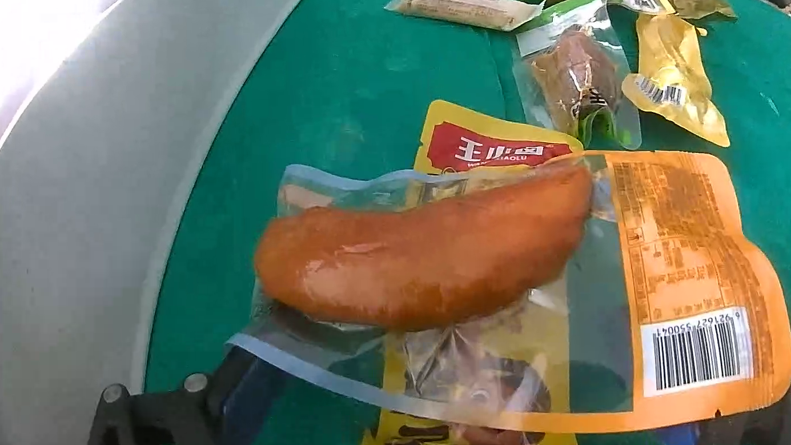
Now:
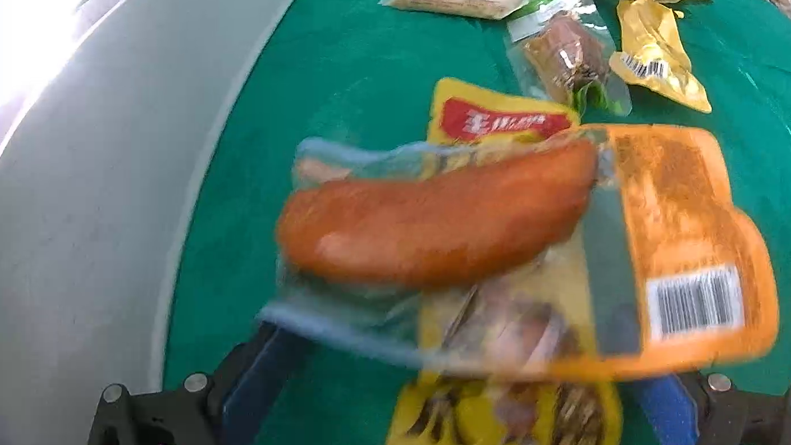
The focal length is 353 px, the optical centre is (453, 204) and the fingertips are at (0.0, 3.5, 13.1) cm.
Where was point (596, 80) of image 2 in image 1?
[605, 107]
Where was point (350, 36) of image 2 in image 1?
[353, 42]
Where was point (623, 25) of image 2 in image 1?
[641, 43]
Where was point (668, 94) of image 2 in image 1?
[684, 124]
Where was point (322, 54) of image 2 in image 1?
[322, 59]
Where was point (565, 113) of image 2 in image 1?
[567, 144]
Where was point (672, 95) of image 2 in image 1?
[689, 125]
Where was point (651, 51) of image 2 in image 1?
[669, 74]
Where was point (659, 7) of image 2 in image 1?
[681, 23]
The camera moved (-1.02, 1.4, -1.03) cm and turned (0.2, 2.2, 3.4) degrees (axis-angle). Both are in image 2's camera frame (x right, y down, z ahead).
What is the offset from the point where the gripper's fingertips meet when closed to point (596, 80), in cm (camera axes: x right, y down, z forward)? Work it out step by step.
Match in image 1: (605, 107)
Lens distortion: too large to triangulate
Depth ≈ 15.8 cm
Right of the camera ≈ 7.1 cm
Down from the camera ≈ -6.2 cm
Offset = (right, down, depth) - fingertips = (7.1, -6.2, 15.8) - (0.0, 3.5, 13.1) = (7.1, -9.7, 2.7) cm
Would the fingertips close on that exact spot? no
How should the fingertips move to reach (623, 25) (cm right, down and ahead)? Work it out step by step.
Match in image 1: (641, 43)
Lens distortion: too large to triangulate
Depth ≈ 21.3 cm
Right of the camera ≈ 12.5 cm
Down from the camera ≈ -13.1 cm
Offset = (right, down, depth) - fingertips = (12.5, -13.1, 21.3) - (0.0, 3.5, 13.1) = (12.5, -16.6, 8.2) cm
Would the fingertips close on that exact spot? no
